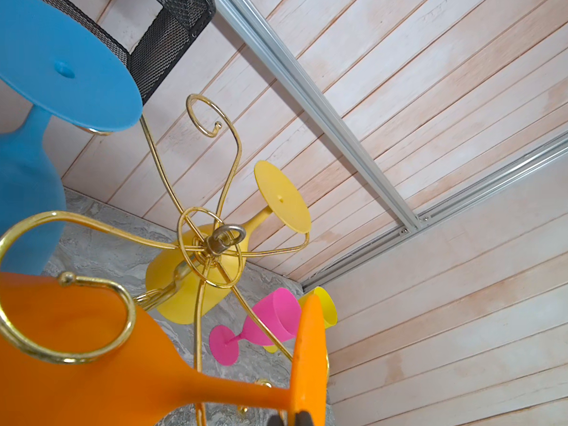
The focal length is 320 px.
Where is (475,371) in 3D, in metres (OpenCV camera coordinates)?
(0.440, 0.340, 0.695)

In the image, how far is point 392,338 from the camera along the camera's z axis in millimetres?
829

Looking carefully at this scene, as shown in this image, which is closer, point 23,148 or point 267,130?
point 23,148

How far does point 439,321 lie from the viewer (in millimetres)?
778

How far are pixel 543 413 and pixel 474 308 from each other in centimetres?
22.7

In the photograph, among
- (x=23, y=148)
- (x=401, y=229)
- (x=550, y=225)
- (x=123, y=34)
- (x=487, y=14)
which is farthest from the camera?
(x=401, y=229)

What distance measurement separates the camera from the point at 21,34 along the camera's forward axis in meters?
0.163

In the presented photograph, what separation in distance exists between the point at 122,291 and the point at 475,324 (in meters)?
0.817

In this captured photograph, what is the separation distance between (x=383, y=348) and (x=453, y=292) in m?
0.225

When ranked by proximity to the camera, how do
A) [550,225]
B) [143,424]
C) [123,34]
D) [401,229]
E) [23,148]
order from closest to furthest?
[143,424] → [23,148] → [123,34] → [550,225] → [401,229]

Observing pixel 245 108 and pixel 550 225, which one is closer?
pixel 245 108

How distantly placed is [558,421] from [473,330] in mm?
209

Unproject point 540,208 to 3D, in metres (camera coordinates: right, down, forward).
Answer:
(0.595, -0.007, 0.738)

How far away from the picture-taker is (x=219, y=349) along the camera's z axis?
0.591 meters

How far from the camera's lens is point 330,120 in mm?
536

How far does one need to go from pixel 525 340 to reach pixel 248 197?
0.668 meters

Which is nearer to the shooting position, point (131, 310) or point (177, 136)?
point (131, 310)

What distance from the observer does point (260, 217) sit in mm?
307

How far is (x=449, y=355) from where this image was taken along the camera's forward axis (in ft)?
2.416

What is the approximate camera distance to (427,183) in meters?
0.789

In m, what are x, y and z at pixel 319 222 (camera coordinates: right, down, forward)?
(0.090, 0.026, 0.812)

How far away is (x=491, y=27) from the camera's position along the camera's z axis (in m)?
0.536

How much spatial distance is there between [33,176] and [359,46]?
459mm
